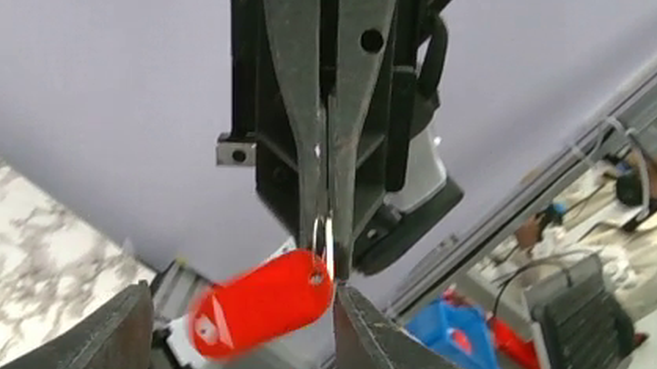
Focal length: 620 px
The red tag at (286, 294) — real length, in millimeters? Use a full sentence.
At full length, the red tag at (286, 294) measures close to 46 mm.

